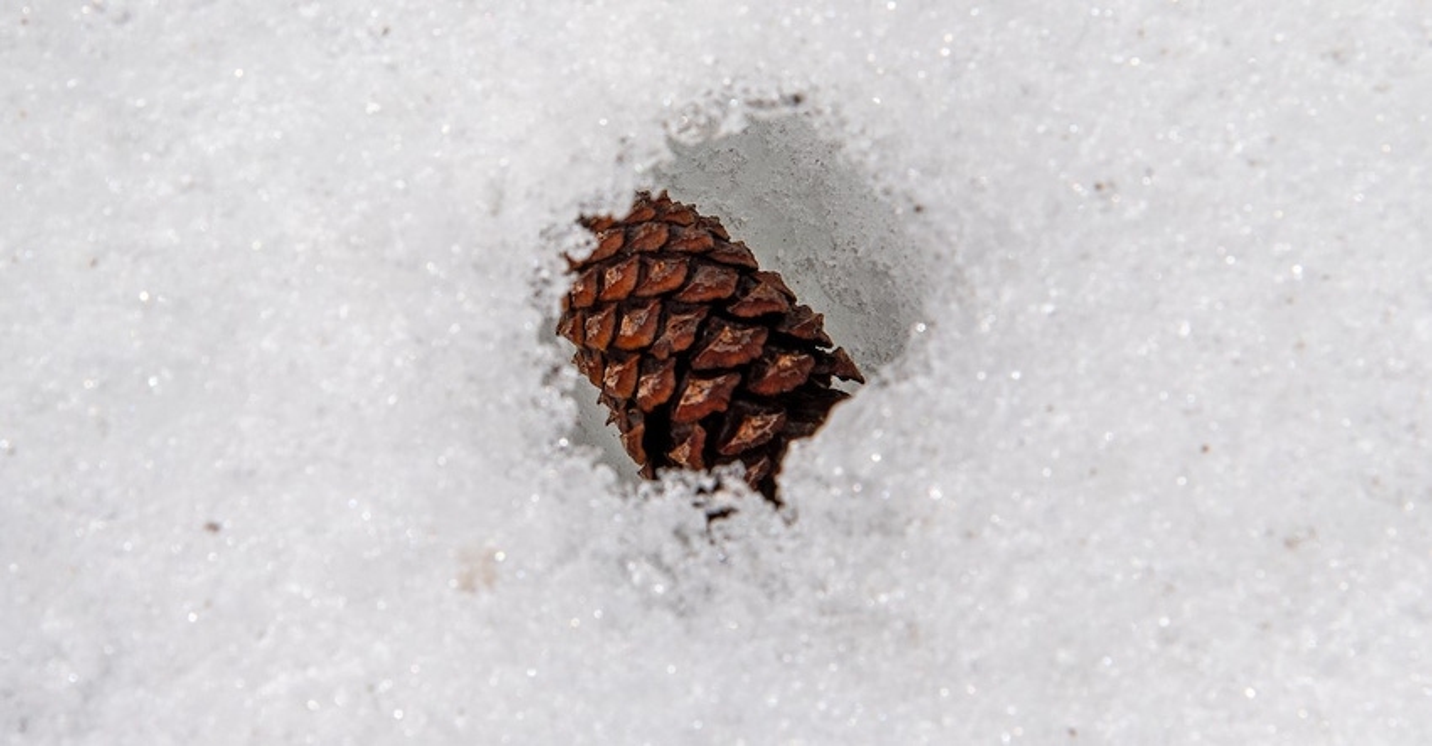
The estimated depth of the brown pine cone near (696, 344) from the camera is 26 cm.
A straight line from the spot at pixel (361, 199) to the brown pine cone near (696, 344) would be 6 cm long.
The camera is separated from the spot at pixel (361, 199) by 27 cm.
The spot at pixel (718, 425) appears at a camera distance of 26 cm.
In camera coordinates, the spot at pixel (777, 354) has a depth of 26 cm.
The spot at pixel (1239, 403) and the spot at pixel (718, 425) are 9 cm apart.
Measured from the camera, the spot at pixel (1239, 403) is 26 cm away.
